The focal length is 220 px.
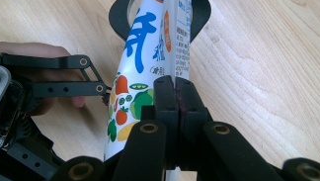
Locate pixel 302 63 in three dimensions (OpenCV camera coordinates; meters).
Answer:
(0.180, -0.034, 0.273)

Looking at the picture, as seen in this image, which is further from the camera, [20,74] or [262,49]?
[262,49]

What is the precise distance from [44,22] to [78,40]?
1.89 inches

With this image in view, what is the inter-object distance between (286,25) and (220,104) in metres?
0.131

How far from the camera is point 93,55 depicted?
0.863 ft

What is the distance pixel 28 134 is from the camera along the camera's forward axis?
152 mm

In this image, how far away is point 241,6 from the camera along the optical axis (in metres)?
0.270

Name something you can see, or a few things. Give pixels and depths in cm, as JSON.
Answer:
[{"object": "salt bag", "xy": [142, 53], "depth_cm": 15.7}, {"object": "black container", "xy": [123, 13], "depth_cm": 18.4}]

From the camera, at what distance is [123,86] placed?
0.511ft

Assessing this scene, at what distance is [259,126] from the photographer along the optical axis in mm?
271

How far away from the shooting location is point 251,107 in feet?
0.887

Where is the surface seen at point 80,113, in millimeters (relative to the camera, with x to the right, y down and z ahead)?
(-98, 28, 262)

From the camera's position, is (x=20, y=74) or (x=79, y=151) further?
(x=79, y=151)

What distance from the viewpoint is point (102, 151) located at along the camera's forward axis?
262 millimetres

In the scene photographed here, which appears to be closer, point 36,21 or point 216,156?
point 216,156

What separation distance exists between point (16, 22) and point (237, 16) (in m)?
0.277

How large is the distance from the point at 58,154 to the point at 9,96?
136 millimetres

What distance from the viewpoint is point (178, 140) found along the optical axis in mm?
85
